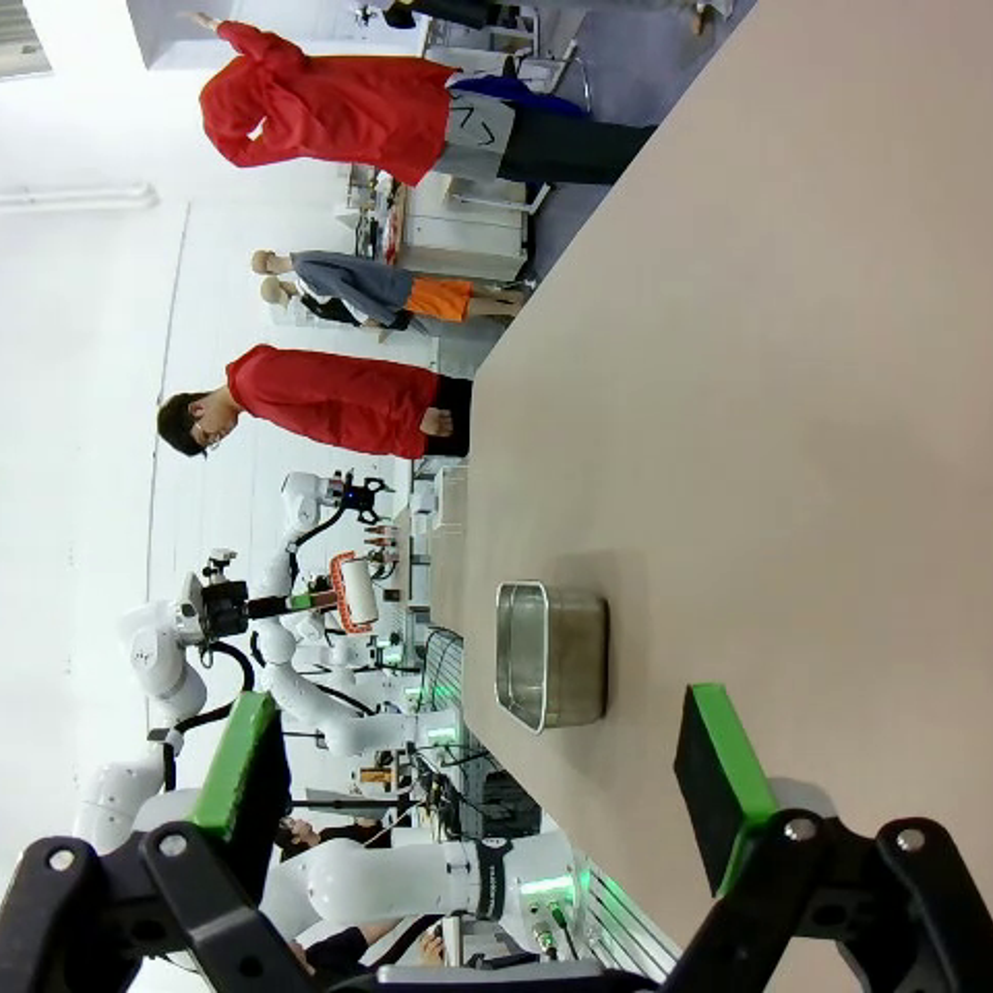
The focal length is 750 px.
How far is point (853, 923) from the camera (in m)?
0.090
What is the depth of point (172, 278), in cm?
459.0
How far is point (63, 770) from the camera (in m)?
3.884
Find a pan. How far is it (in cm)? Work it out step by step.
Position in the image: (551, 654)
Endpoints: (552, 586), (552, 729)
Size in pixels = 729 - 586 = 143 px
Real size ≈ 11.4 cm
Distance from the camera = focal length · real size / size in pixels = 750 · 11.4 / 143 = 59.8 cm
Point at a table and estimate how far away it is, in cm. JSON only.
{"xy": [867, 373], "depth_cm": 30.7}
